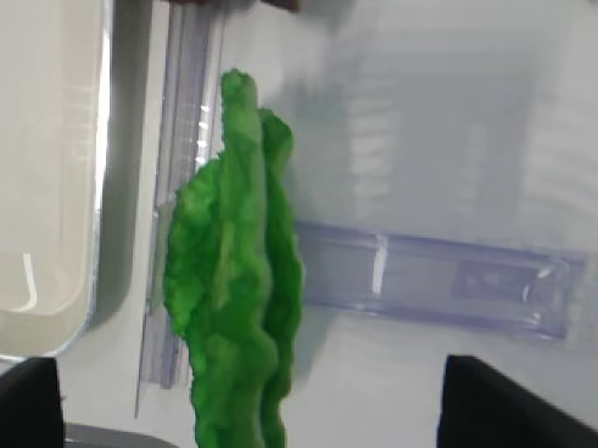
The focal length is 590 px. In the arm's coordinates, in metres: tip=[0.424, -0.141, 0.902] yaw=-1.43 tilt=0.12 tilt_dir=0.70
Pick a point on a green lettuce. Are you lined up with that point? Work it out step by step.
Green lettuce: at (229, 352)
Where the gripper would land: (249, 395)
Gap right in the image ≈ -0.004 m
Gap up in the image ≈ 0.010 m
Image right, in the arm's axes = (cos(yaw), sin(yaw)) = (cos(-1.43), sin(-1.43)) = (0.140, -0.990)
Image up, in the arm's axes = (-sin(yaw), cos(yaw)) = (0.990, 0.140)
Move = gap right × image right + gap up × image up = -0.004 × (0.140, -0.990) + 0.010 × (0.990, 0.140) = (0.009, 0.005) m
New position = tip + move = (0.424, -0.141) + (0.009, 0.005) = (0.433, -0.136) m
Length of the move = √(0.009² + 0.005²) = 0.010 m
Lined up (within 0.02 m)? 0.010 < 0.02, so yes
